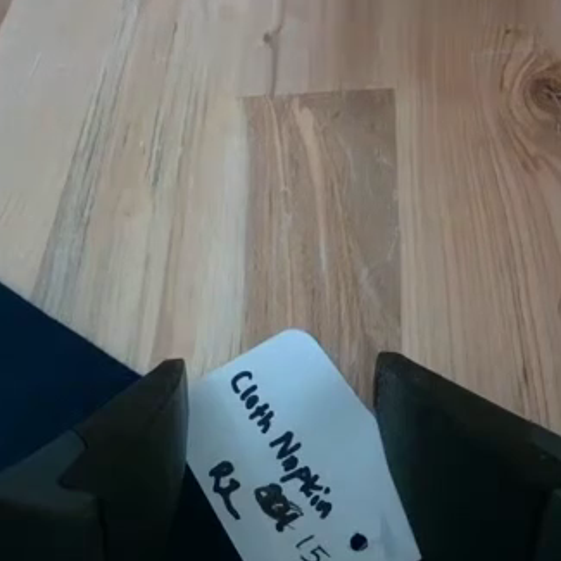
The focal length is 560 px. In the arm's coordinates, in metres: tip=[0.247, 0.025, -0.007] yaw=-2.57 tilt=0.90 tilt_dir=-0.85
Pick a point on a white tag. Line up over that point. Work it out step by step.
White tag: at (299, 460)
Where the gripper would land: (280, 386)
Error right in the picture: about 0.003 m
Error up in the picture: about -0.015 m
Picture right, in the arm's axes = (cos(yaw), sin(yaw)) = (cos(-2.57), sin(-2.57)) = (-0.841, -0.541)
Picture up, in the arm's axes = (-sin(yaw), cos(yaw)) = (0.541, -0.841)
Move = error right * picture right + error up * picture up = 0.003 * (-0.841, -0.541) + (-0.015) * (0.541, -0.841) = (-0.011, 0.011) m
Target = tip + move = (0.247, 0.025) + (-0.011, 0.011) = (0.236, 0.036) m
Distance to move = sqrt((-0.011)^2 + 0.011^2) = 0.016 m
Lined up before the move (within 0.02 m)? 0.016 < 0.02, so yes
